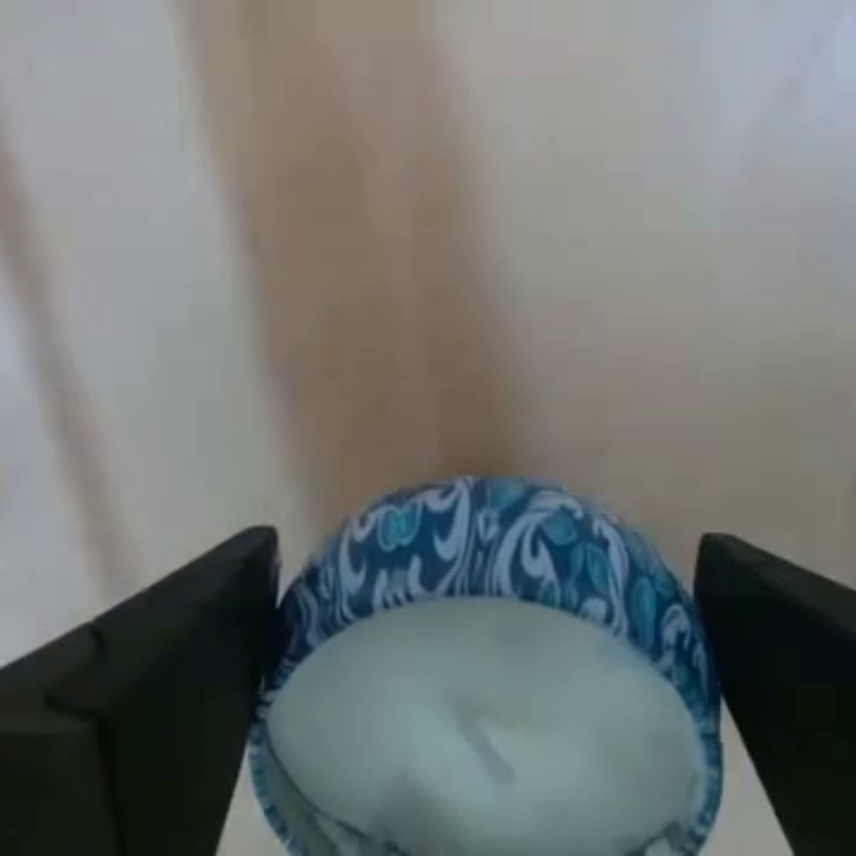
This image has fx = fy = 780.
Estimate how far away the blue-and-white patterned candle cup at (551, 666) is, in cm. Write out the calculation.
Actual size ≈ 4.9 cm
Opposite edges: (279, 666), (712, 666)
Size in the image = 712 − 279 = 433 px
Depth = focal length × actual size / size in the image = 780 × 4.9 / 433 = 8.8 cm
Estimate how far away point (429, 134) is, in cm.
11.1
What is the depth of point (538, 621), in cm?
8.3
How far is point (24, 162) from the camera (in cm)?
12.3
